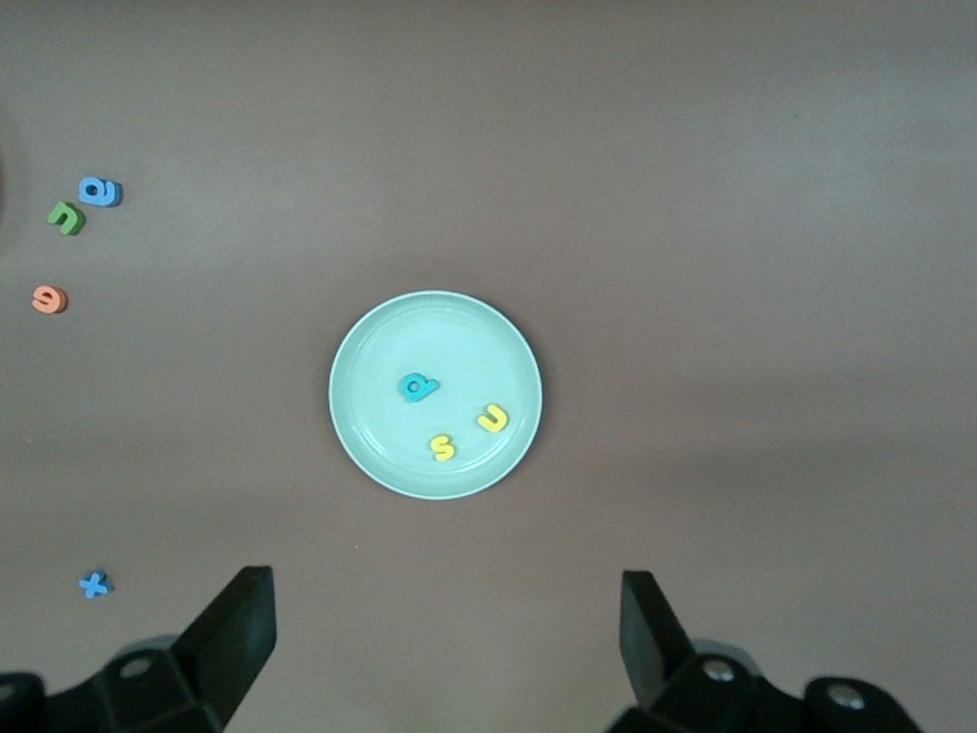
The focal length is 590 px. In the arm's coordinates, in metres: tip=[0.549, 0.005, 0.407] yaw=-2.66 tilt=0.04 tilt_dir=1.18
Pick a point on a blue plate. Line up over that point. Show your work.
Blue plate: at (435, 388)
Spot straight below the gripper: (489, 372)
Error right in the image ≈ -0.052 m
Error up in the image ≈ -0.016 m
Image right, in the arm's axes = (cos(yaw), sin(yaw)) = (cos(-2.66), sin(-2.66)) = (-0.886, -0.463)
Image up, in the arm's axes = (-sin(yaw), cos(yaw)) = (0.463, -0.886)
Move = error right · image right + error up · image up = -0.052 · (-0.886, -0.463) + (-0.016) · (0.463, -0.886) = (0.039, 0.038) m
Target = tip + move = (0.549, 0.005) + (0.039, 0.038) = (0.588, 0.043) m
Distance to move = √(0.039² + 0.038²) = 0.054 m
Lined up already (within 0.02 m)? 0.054 ≥ 0.02, so no
